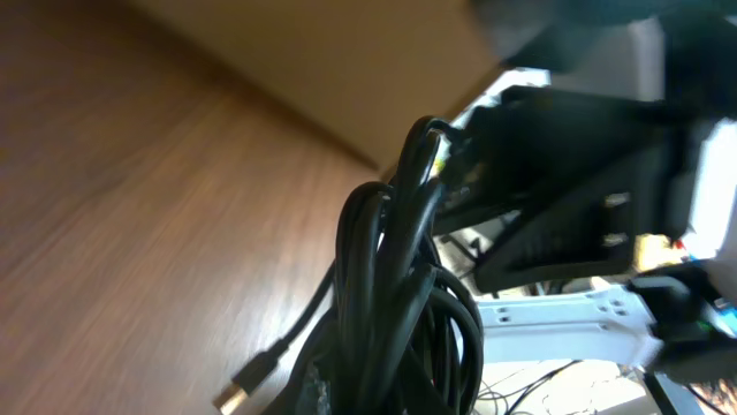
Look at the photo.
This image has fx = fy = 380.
Camera distance of the point at (230, 129)?
65 cm
Tell me the distance from the camera to the point at (138, 308).
38 cm
In this picture, how far from the camera is the point at (59, 110)?
47 cm
Along the optical axis, what's the offset from the point at (491, 21) to the point at (195, 216)?
33 cm
